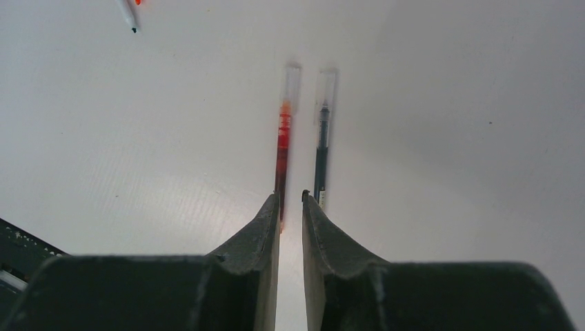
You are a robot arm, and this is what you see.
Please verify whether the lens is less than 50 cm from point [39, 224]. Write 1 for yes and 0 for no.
1

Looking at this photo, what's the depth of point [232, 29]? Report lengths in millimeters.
Approximately 260 mm.

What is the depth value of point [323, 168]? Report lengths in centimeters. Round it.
Approximately 26 cm.

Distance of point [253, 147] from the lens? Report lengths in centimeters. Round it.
Approximately 27 cm.

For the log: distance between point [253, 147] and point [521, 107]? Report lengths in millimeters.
Approximately 219 mm.

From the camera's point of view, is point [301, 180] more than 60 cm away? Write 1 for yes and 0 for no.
0

